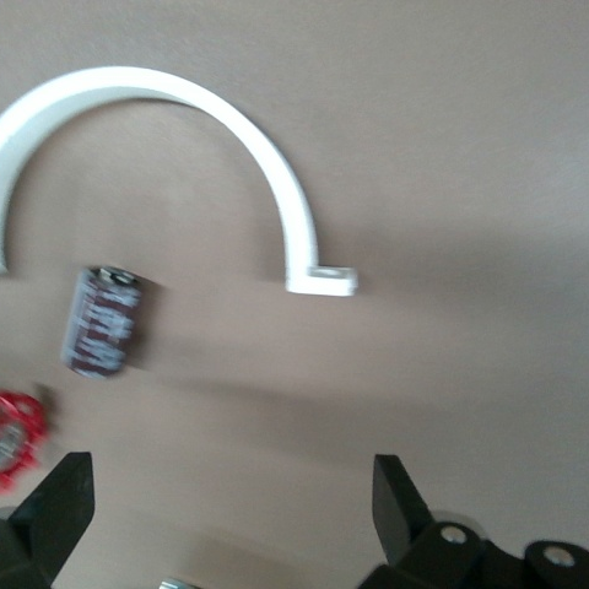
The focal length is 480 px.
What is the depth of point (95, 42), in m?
0.210
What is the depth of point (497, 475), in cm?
23.6
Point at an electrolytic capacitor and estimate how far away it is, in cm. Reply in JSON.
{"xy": [107, 297], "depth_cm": 20.8}
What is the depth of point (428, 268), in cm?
21.6
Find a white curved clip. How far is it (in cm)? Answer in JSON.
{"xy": [39, 113], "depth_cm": 20.2}
